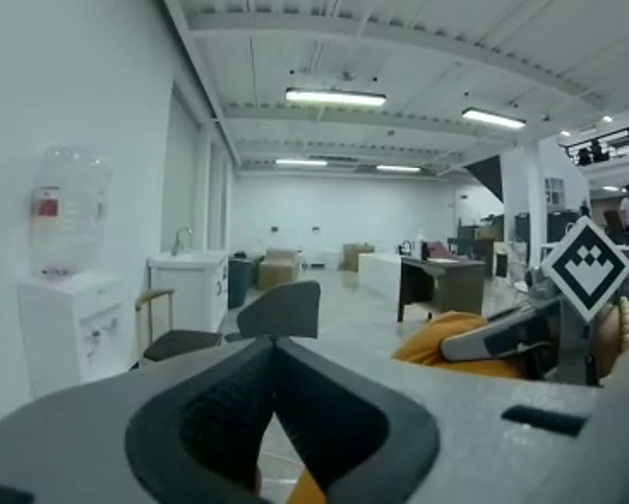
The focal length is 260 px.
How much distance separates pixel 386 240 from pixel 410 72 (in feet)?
9.96

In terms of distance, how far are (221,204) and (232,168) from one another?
0.81 meters

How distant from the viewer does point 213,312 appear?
1.85 meters

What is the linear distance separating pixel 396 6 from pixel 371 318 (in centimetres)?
308.6

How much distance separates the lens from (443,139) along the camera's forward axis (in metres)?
4.31

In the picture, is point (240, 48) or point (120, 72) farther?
point (240, 48)

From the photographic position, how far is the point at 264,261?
13.553 feet

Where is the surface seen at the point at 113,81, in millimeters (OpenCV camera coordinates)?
(-1057, -904, 937)

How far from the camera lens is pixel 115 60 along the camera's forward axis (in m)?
0.90

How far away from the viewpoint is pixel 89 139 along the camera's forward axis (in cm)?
85.1

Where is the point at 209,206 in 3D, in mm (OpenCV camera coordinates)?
(-1685, -720, 3903)

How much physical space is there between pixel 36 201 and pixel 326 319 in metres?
2.77

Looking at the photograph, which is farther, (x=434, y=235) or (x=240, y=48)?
(x=434, y=235)

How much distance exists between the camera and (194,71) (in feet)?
7.20

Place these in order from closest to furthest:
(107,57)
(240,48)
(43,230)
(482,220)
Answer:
(43,230)
(107,57)
(240,48)
(482,220)

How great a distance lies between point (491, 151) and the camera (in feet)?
15.21

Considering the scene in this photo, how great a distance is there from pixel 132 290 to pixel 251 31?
2149mm

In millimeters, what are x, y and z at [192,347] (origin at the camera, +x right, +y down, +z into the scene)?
(-601, 505, 1209)

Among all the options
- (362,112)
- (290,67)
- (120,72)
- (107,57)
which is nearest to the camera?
(107,57)

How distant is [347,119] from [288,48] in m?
1.65

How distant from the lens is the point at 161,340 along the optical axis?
47.74 inches

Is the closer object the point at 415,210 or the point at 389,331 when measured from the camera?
the point at 389,331

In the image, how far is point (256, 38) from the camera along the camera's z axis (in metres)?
1.87
